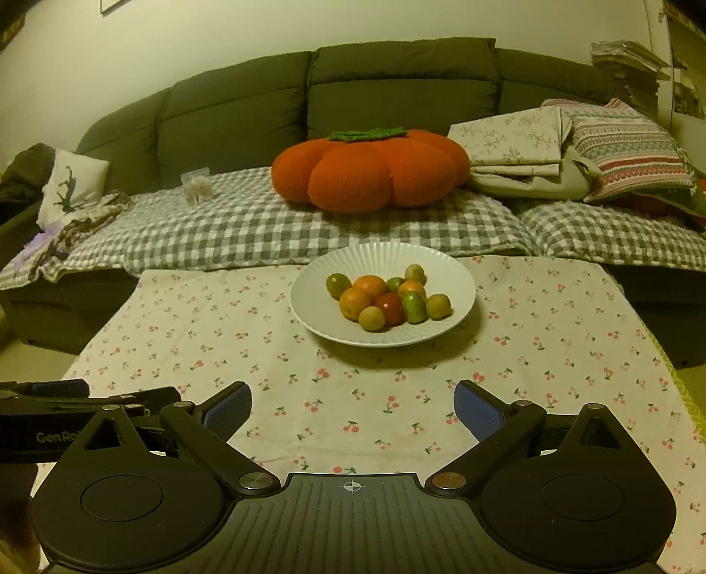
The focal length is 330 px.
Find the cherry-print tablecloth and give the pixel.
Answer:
(551, 335)

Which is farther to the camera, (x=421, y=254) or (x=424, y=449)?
(x=421, y=254)

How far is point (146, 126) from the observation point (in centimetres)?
93.4

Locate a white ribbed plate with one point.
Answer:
(314,289)

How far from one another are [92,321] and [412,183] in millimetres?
835

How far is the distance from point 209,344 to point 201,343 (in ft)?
0.04

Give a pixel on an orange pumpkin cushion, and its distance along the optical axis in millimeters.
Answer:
(370, 172), 456 millimeters

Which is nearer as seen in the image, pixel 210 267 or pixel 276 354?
pixel 276 354

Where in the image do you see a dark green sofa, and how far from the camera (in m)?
[397,84], 0.807 m

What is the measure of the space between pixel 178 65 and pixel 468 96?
3.751 feet

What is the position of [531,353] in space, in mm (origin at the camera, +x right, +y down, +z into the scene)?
(188, 51, 314)

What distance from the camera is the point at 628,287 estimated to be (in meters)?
0.46

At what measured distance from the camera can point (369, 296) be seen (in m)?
0.36

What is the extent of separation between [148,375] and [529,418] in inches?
15.53

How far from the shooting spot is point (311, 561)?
0.04 metres

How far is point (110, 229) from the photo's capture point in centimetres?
69.4

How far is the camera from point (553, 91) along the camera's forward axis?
2.374 ft

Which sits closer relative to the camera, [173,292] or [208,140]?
[173,292]

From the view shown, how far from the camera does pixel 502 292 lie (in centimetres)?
40.8

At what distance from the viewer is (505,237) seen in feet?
1.49

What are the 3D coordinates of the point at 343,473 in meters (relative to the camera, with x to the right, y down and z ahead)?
(-0.009, 0.131, 0.233)
